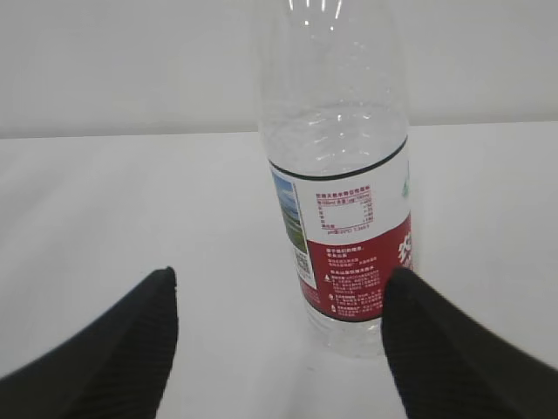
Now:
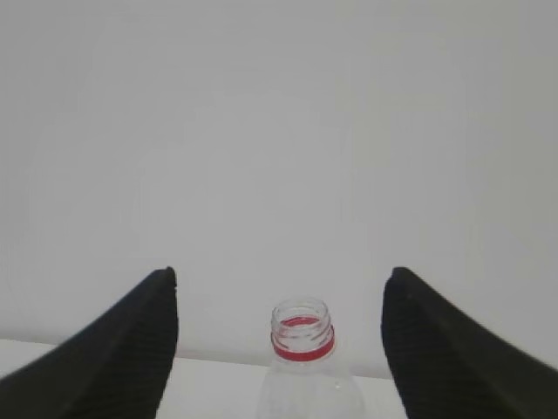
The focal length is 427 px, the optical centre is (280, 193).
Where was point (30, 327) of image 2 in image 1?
[34, 123]
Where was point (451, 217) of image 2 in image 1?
out of view
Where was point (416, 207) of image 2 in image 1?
out of view
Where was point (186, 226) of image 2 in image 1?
out of view
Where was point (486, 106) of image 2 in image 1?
out of view
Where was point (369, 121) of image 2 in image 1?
out of view
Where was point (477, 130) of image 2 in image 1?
out of view
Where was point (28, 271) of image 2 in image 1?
[11, 56]
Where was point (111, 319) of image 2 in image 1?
on the gripper
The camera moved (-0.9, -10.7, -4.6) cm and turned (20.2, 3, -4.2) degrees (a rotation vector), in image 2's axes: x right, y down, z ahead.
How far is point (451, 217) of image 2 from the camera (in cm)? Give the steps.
Match in image 1: out of view, so can't triangulate
Depth by eye: about 40.6 cm
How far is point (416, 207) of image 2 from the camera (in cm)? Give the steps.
Match in image 1: out of view, so can't triangulate
Depth by eye: about 41.1 cm
